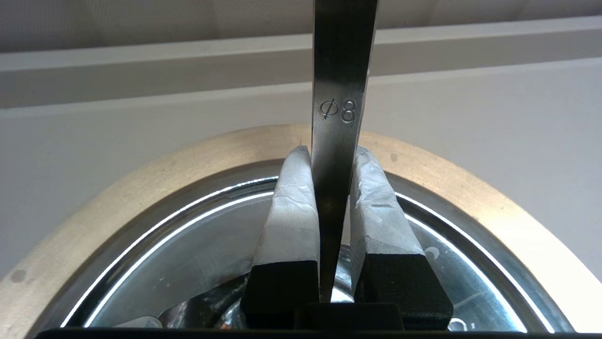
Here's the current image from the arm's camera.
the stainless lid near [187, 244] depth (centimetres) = 15
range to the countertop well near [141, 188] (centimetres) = 16
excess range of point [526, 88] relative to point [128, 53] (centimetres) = 3
